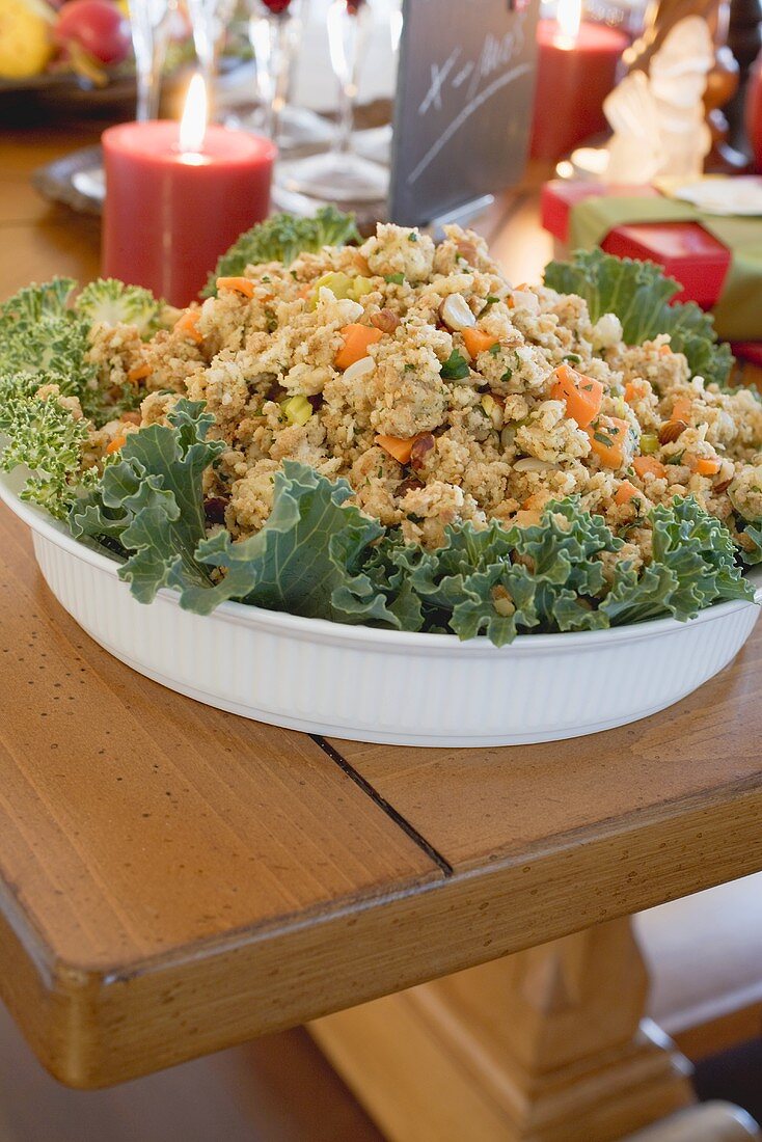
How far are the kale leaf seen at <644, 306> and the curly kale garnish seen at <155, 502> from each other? Roughly 10.4 inches in a straight line.
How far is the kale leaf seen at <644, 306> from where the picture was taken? Approximately 31.6 inches.
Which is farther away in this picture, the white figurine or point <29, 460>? That's the white figurine.
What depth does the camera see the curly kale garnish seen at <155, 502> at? About 24.8 inches from the camera.
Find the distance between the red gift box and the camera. I'd estimate 38.2 inches.
